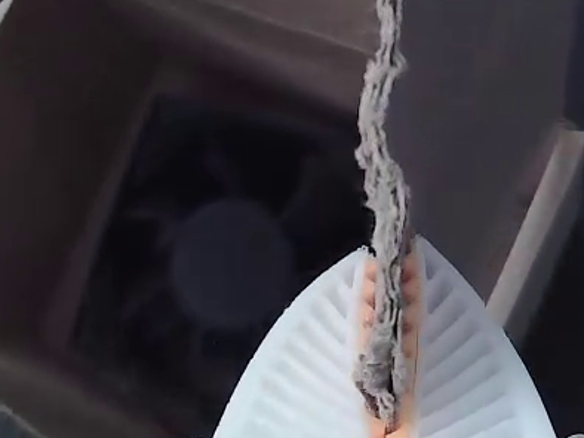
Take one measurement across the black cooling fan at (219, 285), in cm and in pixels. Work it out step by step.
Real size ≈ 10.0 cm
Edges: (183, 396), (276, 115)
Size in the image = √((276 − 183)² + (396 − 115)²) = 296 px
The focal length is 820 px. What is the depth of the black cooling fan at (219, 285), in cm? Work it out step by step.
Depth = focal length × real size / size in the image = 820 × 10.0 / 296 = 27.7 cm
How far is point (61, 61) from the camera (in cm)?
25.4
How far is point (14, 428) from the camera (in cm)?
29.2
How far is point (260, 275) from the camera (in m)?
0.256
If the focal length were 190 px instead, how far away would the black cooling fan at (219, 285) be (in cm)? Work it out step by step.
Depth = focal length × real size / size in the image = 190 × 10.0 / 296 = 6.4 cm
